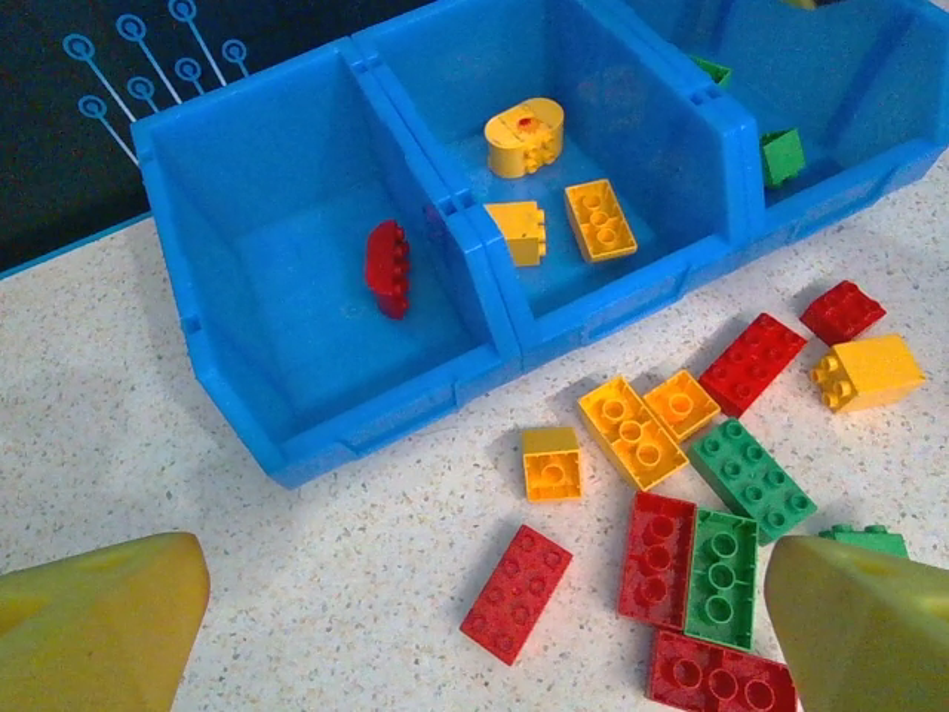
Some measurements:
Input: Tallying items from right to left across the image, does the yellow lego at (862, 374) get tallied before the red lego at (506, 611)?
Output: yes
Input: Filling the blank in 'the yellow brick at (604, 236) is to the ___ of the yellow lego at (862, 374)', which word makes it false, left or right?
Output: right
Input: If objects in the photo were listed from top to bottom, which of the yellow lego at (862, 374) or the yellow brick at (604, 236) would come earlier?
Output: the yellow brick
Input: With a gradient filter shading the upper part of the frame, which of the yellow lego at (862, 374) or the red lego at (506, 611) receives heavier shading?
Output: the yellow lego
